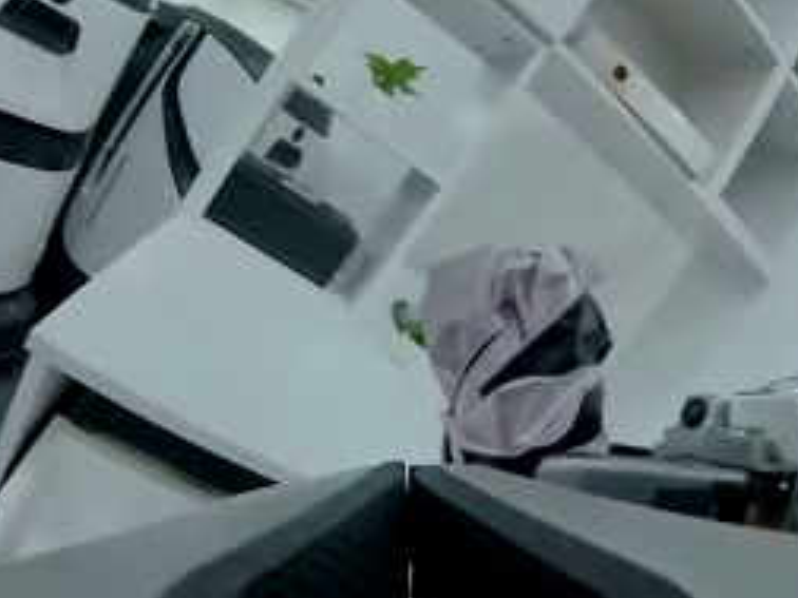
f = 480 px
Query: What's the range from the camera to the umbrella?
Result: 19.8 cm
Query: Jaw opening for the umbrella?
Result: 8.4 cm
